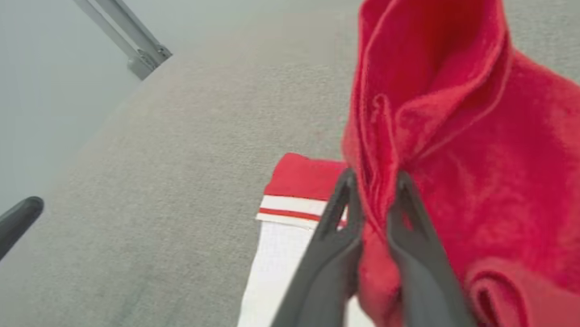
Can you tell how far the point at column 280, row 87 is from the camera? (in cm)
About 38.0 centimetres
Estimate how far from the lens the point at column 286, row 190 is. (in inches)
About 11.1 inches
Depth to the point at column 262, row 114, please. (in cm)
About 36.5 centimetres
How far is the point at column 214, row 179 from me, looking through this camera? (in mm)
About 341 millimetres
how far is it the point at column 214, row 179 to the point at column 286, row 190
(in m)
About 0.083 metres
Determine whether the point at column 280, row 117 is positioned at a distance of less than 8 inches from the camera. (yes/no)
No
